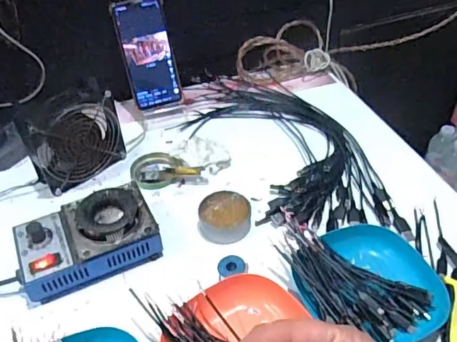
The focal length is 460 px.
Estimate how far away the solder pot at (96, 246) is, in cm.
52.6
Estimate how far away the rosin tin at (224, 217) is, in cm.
56.1
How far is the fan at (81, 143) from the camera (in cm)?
60.9
